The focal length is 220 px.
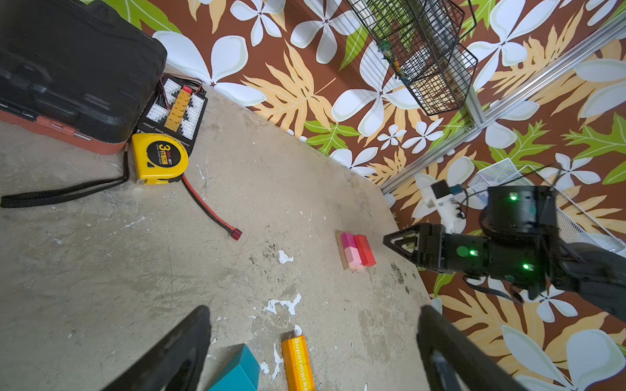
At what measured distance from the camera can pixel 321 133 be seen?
0.67m

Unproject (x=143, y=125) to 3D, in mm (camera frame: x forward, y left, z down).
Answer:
(286, 215, -84)

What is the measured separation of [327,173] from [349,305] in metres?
0.33

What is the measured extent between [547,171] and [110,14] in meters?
0.97

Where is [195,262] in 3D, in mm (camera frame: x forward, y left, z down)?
(263, 136, 72)

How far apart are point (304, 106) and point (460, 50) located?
386 millimetres

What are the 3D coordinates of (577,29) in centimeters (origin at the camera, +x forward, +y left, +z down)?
(57.3, -68.9, -40.5)

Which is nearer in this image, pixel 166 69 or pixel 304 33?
pixel 166 69

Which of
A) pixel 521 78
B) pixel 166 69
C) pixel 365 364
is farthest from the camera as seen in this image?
pixel 521 78

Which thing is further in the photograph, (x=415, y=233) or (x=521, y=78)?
(x=521, y=78)

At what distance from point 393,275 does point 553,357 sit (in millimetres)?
395

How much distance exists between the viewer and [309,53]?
19.06 inches

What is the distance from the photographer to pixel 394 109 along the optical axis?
0.66 meters

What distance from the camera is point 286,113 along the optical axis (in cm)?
58.7

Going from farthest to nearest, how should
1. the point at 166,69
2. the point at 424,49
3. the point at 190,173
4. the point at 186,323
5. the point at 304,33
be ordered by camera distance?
the point at 424,49
the point at 304,33
the point at 166,69
the point at 190,173
the point at 186,323

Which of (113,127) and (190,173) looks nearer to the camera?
(113,127)

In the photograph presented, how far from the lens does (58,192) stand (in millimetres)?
204

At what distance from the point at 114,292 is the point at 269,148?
1.133 feet

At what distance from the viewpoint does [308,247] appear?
0.41 meters

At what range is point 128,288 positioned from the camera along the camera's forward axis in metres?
0.21

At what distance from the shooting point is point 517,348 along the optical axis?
1.887 feet

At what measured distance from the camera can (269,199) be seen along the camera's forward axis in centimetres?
40.4

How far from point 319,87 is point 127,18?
0.37 meters
